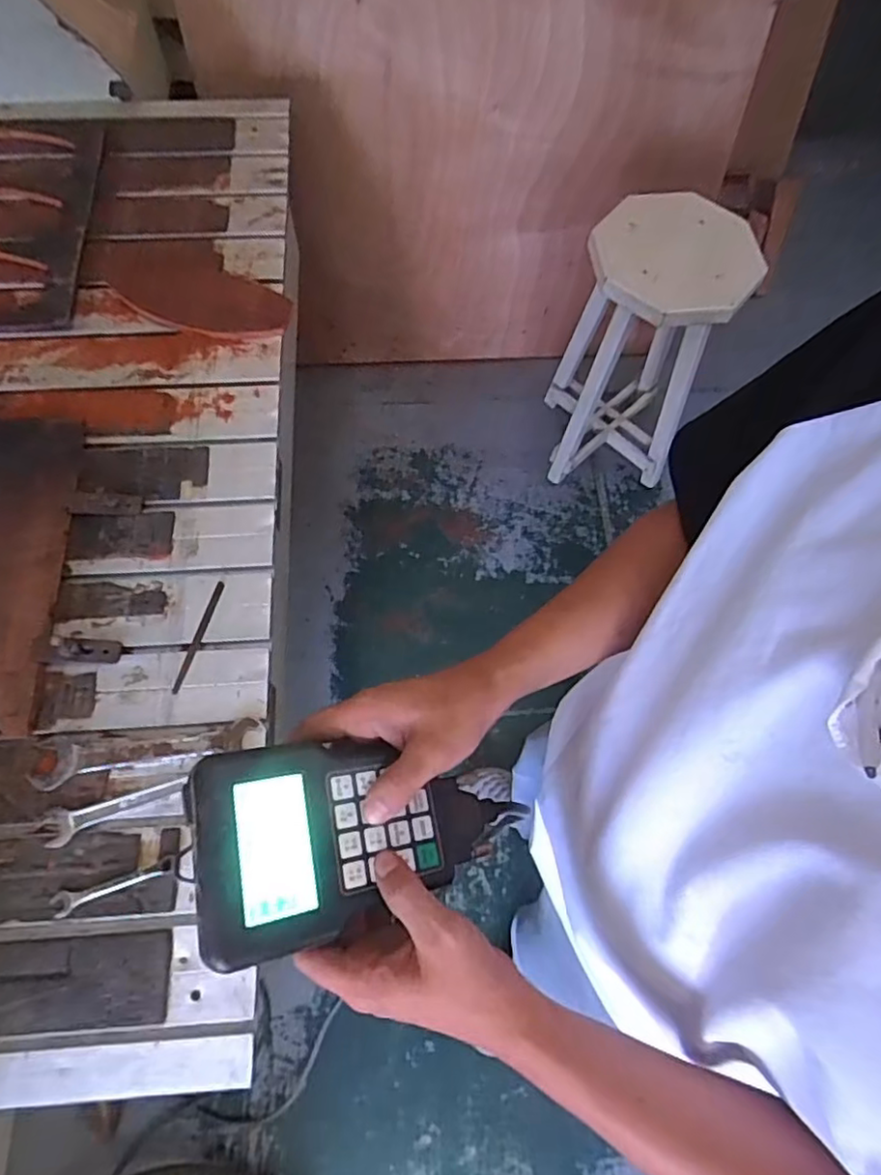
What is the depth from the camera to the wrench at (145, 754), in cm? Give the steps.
Edge pixels: (30, 769), (267, 732)
True size across the view ≈ 27.3 cm
Size in the image = √((267 − 30)² + (769 − 732)²) = 240 px
Focal length ≈ 630 px
Distance from the camera = focal length × true size ÷ size in the image = 630 × 27.3 ÷ 240 = 71.7 cm
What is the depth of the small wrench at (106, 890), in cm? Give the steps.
Edge pixels: (52, 909), (175, 859)
True size across the view ≈ 14.0 cm
Size in the image = √((175 − 52)² + (909 − 859)²) = 133 px
Distance from the camera = focal length × true size ÷ size in the image = 630 × 14.0 ÷ 133 = 66.3 cm
